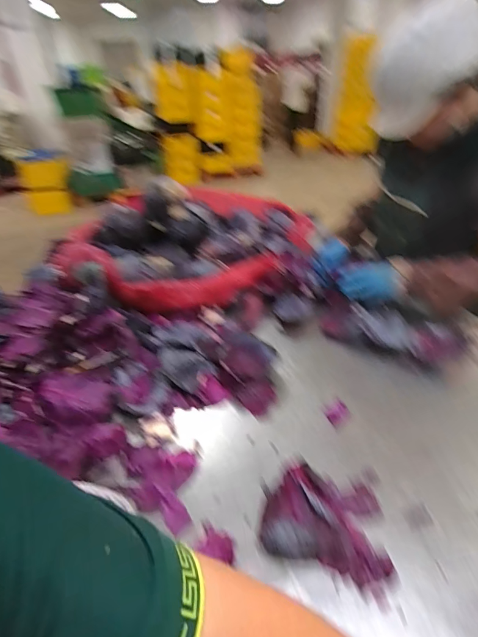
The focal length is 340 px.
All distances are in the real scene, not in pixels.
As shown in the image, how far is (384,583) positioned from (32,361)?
683 millimetres

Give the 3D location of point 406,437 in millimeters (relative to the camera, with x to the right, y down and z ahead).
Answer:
(304, 215, 637)

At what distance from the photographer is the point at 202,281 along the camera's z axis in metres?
0.864

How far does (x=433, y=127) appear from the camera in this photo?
0.745 meters

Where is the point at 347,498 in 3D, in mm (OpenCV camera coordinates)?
(166, 274, 537)

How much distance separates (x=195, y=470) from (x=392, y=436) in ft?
1.185

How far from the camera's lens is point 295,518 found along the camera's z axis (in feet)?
1.614

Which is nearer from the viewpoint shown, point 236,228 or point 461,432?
point 461,432

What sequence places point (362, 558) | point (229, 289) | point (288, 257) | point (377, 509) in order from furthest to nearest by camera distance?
point (288, 257) > point (229, 289) > point (377, 509) > point (362, 558)

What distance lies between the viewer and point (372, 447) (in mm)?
621

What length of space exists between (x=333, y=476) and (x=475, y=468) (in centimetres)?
23.4

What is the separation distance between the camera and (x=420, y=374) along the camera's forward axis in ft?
2.429

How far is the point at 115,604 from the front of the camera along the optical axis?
6.76 inches

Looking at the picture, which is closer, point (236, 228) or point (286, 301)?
point (286, 301)

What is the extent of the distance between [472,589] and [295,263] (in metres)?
0.754

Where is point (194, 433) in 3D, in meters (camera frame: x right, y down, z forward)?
(-0.083, 0.210, 0.638)

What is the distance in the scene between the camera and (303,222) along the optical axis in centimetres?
116.7

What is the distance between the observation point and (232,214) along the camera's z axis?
1242 millimetres

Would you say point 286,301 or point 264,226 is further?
point 264,226

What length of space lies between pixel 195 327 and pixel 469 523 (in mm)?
619

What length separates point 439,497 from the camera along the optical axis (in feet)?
1.770

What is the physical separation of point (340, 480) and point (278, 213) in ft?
2.848

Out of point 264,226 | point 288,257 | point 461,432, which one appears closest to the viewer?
point 461,432
